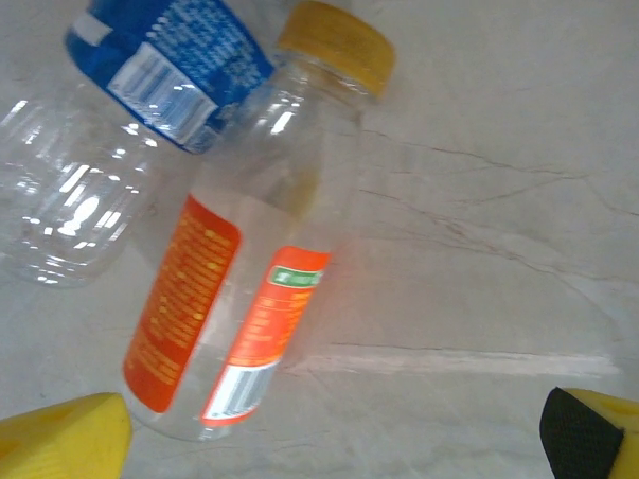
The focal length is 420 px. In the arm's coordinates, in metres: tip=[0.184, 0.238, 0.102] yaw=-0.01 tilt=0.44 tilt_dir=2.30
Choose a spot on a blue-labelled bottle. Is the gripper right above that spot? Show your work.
Blue-labelled bottle: pixel (154, 64)
Going straight down, the gripper lands at: (399, 309)
Error right in the picture ≈ -0.068 m
Error up in the picture ≈ 0.090 m
Picture right, in the arm's axes = (cos(yaw), sin(yaw)) = (cos(-0.01), sin(-0.01)) = (1.000, -0.010)
Picture up, in the arm's axes = (-sin(yaw), cos(yaw)) = (0.010, 1.000)
Move = error right · picture right + error up · picture up = -0.068 · (1.000, -0.010) + 0.090 · (0.010, 1.000) = (-0.067, 0.091) m
New position = tip + move = (0.184, 0.238) + (-0.067, 0.091) = (0.117, 0.329) m
Length of the move = √((-0.067)² + 0.091²) = 0.113 m
Lined up (within 0.02 m)? 0.113 ≥ 0.02, so no
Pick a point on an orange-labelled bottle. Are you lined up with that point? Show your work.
Orange-labelled bottle: pixel (244, 265)
Going straight down, the gripper lands at: (399, 309)
Error right in the picture ≈ -0.042 m
Error up in the picture ≈ 0.027 m
Picture right, in the arm's axes = (cos(yaw), sin(yaw)) = (cos(-0.01), sin(-0.01)) = (1.000, -0.010)
Picture up, in the arm's axes = (-sin(yaw), cos(yaw)) = (0.010, 1.000)
Move = error right · picture right + error up · picture up = -0.042 · (1.000, -0.010) + 0.027 · (0.010, 1.000) = (-0.042, 0.027) m
New position = tip + move = (0.184, 0.238) + (-0.042, 0.027) = (0.142, 0.265) m
Length of the move = √((-0.042)² + 0.027²) = 0.050 m
Lined up (within 0.02 m)? 0.050 ≥ 0.02, so no
